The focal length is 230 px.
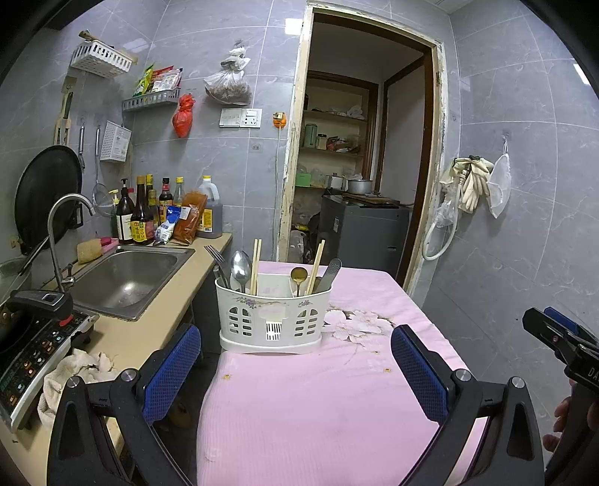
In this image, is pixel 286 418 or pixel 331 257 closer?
pixel 286 418

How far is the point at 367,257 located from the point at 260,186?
89.1 centimetres

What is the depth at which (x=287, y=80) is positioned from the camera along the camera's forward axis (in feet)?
2.45

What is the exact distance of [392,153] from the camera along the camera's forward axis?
1680 mm

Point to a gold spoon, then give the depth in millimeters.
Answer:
[298,277], 396 millimeters

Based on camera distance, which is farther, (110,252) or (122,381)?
(110,252)

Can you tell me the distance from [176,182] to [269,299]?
78.7cm

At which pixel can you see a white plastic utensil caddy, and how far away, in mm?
[273,318], 349 mm

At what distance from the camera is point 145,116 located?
73.0 centimetres

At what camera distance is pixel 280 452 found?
0.21 m

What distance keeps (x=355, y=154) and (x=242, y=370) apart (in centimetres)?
225.1

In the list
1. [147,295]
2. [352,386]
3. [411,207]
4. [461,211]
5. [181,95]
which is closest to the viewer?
[352,386]

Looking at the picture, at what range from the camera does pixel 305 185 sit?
2033mm

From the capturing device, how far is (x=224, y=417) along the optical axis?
248 mm

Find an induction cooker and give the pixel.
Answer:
(34, 344)

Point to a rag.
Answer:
(61, 382)

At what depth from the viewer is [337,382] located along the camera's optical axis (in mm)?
330

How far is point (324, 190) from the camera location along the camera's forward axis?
86.20 inches

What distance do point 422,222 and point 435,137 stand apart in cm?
46.0

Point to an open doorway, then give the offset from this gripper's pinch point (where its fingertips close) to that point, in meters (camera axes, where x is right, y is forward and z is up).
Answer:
[359, 150], offset (0.645, 1.942, 1.152)

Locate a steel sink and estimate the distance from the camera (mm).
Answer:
(127, 280), 704 mm

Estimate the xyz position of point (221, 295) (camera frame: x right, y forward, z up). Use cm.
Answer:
(-11.5, 33.9, -5.4)

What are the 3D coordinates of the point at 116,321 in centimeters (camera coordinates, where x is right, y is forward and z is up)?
(-37.5, 36.0, -12.7)
